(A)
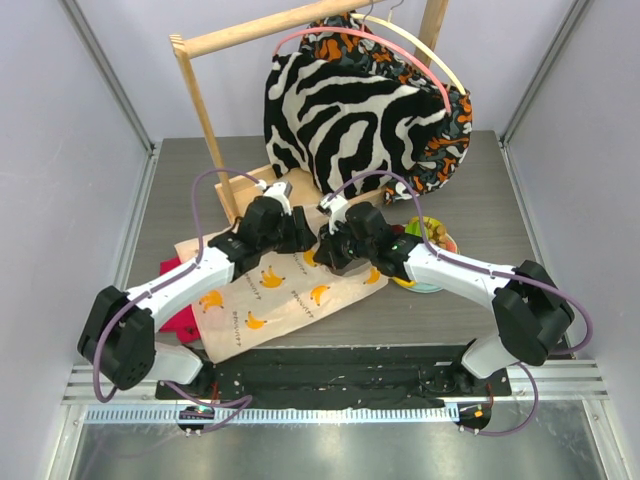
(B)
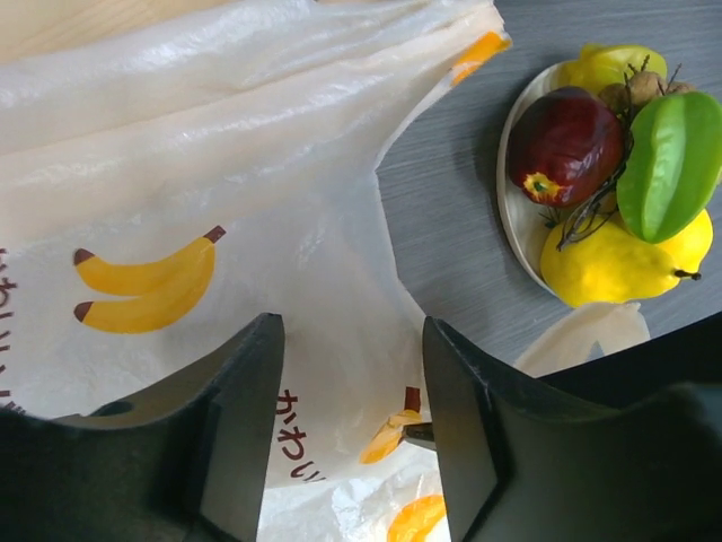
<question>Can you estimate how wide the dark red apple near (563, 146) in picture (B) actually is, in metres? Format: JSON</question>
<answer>{"result_m": 0.073}</answer>
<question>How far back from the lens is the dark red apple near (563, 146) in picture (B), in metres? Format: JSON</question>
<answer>{"result_m": 0.278}</answer>
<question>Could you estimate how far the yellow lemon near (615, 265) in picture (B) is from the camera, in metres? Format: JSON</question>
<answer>{"result_m": 0.303}</answer>
